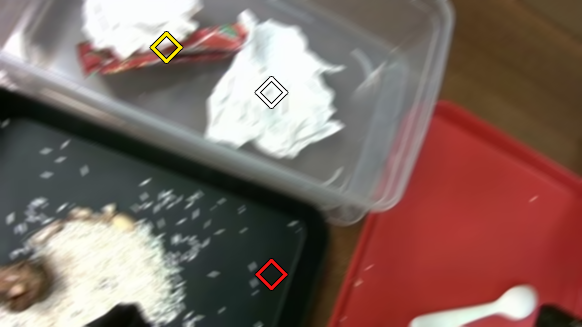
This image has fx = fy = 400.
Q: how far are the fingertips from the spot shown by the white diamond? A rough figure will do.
11 inches
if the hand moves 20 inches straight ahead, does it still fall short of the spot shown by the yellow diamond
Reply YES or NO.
NO
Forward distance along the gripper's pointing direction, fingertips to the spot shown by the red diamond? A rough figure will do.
8 inches
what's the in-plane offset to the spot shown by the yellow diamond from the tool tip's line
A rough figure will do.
5 inches to the left / 1 inch up
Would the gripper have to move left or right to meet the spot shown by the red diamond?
left
